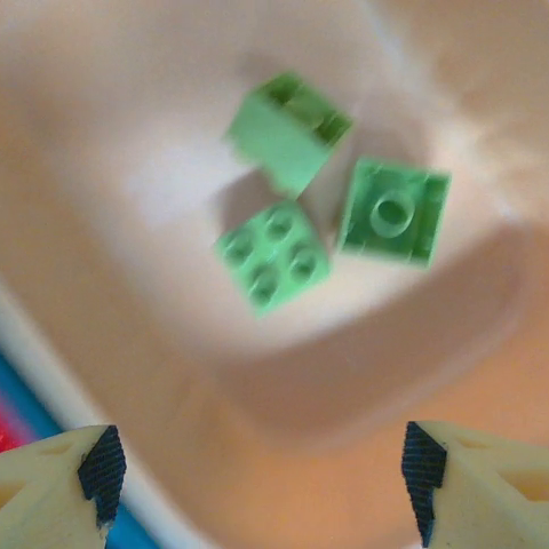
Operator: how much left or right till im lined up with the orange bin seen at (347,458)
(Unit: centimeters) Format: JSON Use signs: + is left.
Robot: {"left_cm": -3.4}
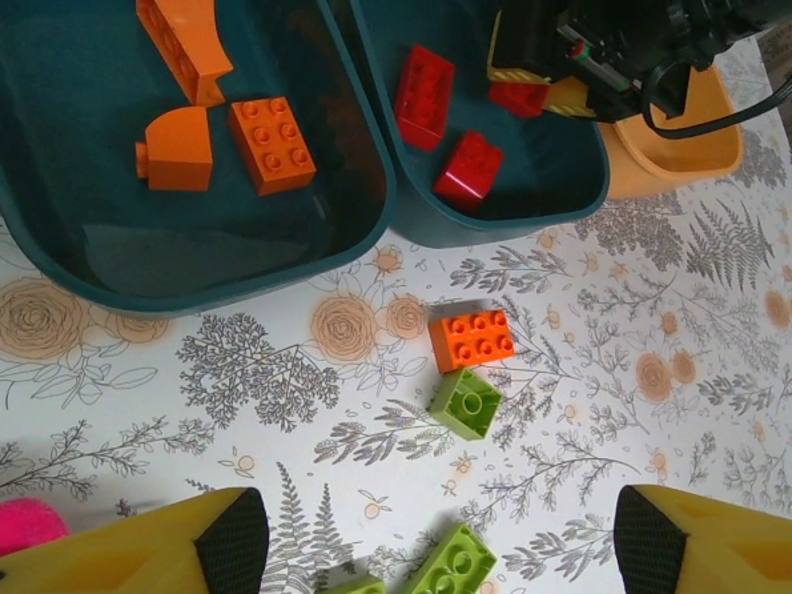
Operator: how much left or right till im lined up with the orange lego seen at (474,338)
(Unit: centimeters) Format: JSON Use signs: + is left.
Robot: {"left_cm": -2.5}
